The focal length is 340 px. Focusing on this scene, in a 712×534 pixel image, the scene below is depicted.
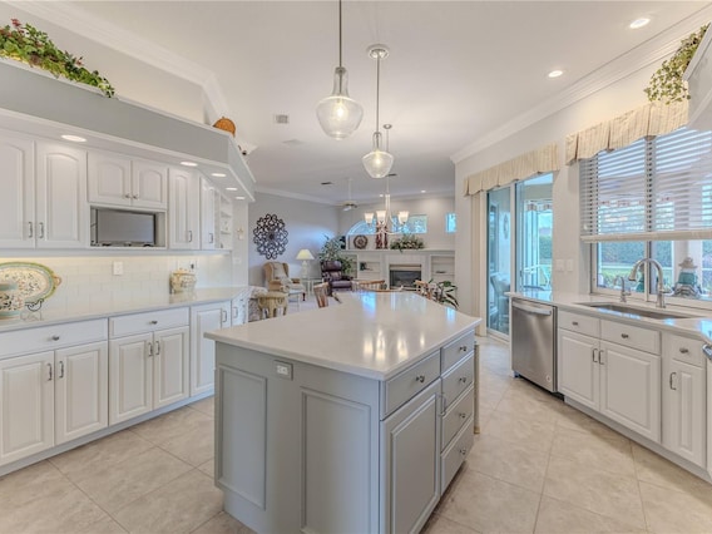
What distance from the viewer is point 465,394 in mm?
2026

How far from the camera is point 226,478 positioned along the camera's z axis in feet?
5.79

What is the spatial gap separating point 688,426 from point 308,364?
2326 millimetres

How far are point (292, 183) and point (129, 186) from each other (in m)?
5.75

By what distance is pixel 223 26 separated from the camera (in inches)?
102

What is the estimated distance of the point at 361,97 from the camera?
367 cm

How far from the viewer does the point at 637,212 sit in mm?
2933

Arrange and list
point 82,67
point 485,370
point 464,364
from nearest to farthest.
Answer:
point 464,364 → point 82,67 → point 485,370

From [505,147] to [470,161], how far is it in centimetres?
89

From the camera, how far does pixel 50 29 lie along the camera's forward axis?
2.48 m

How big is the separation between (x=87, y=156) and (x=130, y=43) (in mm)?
967

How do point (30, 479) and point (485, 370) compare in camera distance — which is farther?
point (485, 370)

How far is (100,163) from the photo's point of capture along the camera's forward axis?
2.73 m

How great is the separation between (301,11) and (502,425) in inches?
136

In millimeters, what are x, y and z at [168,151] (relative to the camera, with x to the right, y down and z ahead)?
(-1534, -954, 2867)

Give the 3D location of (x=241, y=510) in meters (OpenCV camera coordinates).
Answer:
(-0.57, 1.22, 1.72)

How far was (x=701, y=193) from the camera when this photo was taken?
2449mm

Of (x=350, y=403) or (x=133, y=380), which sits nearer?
(x=350, y=403)

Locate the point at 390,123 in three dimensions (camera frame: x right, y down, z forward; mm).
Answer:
(462, -1881, 4441)

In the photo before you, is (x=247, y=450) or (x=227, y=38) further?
(x=227, y=38)

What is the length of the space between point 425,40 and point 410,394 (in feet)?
8.85

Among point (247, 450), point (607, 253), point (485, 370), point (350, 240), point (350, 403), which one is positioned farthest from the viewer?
point (350, 240)

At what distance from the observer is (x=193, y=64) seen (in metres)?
3.11
